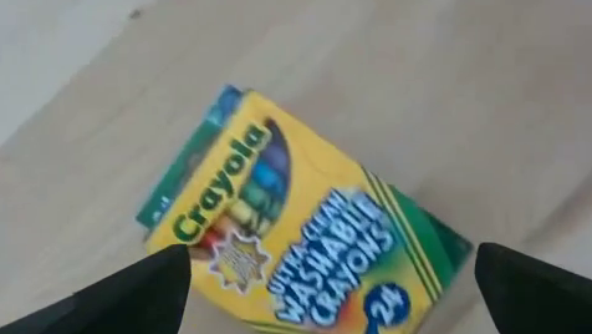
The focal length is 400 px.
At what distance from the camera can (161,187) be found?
0.174 meters

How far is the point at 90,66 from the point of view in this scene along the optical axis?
182 mm

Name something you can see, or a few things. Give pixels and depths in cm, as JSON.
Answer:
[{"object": "yellow-green crayon box", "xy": [309, 264], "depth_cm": 14.3}]

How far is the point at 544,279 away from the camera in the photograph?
8.0 centimetres

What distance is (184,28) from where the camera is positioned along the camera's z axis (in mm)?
183

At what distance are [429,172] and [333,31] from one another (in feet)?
0.243

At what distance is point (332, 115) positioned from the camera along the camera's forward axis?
176 mm

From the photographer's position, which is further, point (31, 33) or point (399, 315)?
point (31, 33)

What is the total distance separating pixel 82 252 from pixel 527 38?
0.706ft

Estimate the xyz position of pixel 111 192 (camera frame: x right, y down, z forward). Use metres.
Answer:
(-0.081, 0.011, 0.176)

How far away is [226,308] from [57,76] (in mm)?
128

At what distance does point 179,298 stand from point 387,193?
0.259ft

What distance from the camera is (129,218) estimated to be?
0.573ft

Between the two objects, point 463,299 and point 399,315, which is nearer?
point 399,315

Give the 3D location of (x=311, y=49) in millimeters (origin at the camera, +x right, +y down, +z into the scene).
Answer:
(7, -51, 180)

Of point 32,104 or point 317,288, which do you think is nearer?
point 317,288

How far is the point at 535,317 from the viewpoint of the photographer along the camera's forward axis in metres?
0.082

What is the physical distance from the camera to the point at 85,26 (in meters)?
0.185
